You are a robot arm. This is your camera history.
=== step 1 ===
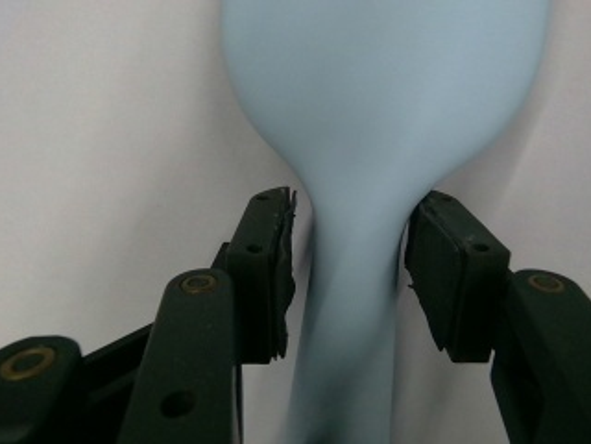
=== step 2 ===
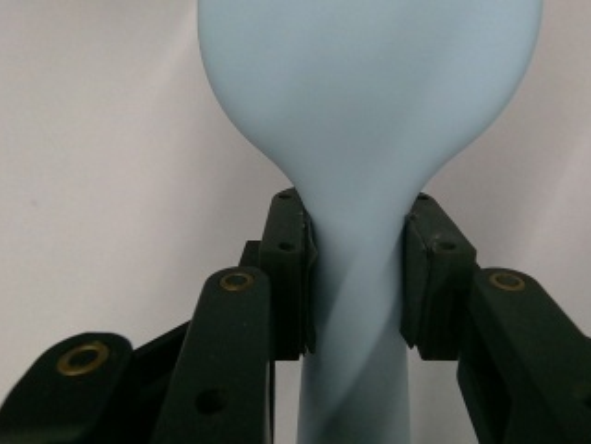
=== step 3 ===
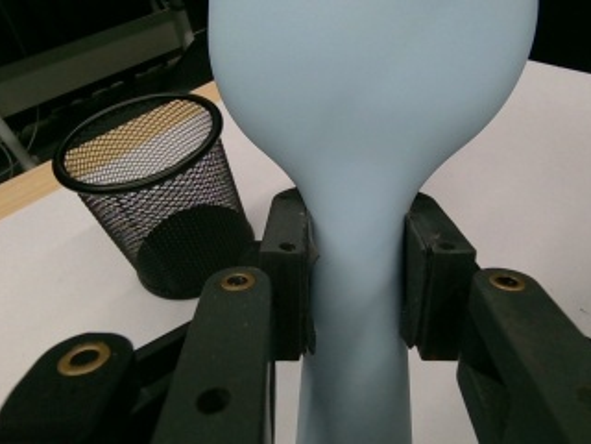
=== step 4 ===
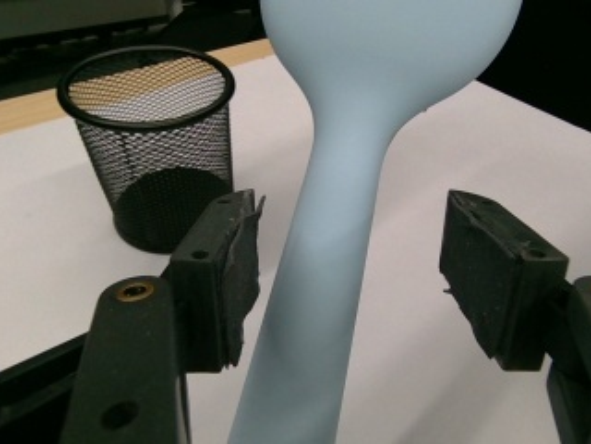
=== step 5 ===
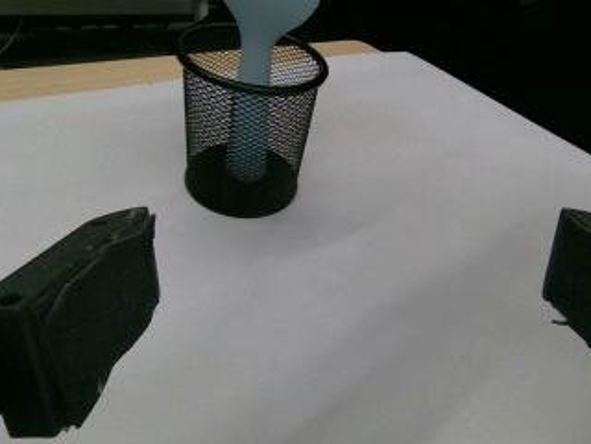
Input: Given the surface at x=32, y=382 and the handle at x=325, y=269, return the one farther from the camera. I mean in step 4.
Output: Farther: the handle at x=325, y=269
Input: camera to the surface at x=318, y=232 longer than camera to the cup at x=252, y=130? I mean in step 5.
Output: Yes
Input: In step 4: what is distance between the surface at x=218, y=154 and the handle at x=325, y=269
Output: It comes to 15.1 centimeters.
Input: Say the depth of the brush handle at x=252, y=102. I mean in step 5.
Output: Close to 22.0 centimeters.
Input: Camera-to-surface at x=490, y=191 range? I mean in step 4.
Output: Close to 32.8 centimeters.
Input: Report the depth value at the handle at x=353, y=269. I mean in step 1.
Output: Roughly 8.4 centimeters.
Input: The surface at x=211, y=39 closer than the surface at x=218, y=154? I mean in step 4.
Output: No
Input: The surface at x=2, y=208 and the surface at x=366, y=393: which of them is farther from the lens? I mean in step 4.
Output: The surface at x=2, y=208 is further.
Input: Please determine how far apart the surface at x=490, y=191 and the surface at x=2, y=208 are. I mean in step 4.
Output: Best guess: 36.8 centimeters.
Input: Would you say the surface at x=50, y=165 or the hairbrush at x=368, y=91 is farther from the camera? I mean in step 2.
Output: I think the surface at x=50, y=165.
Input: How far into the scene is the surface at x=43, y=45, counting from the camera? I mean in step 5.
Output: It's roughly 175.6 centimeters from the lens.
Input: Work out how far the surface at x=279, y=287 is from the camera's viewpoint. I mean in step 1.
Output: 8.2 centimeters, roughly.
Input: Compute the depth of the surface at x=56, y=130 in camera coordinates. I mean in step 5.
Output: Its depth is about 31.9 centimeters.
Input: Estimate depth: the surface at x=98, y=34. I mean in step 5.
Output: That's 193.1 centimeters.
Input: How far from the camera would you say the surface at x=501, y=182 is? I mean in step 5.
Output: Depth: 37.3 centimeters.
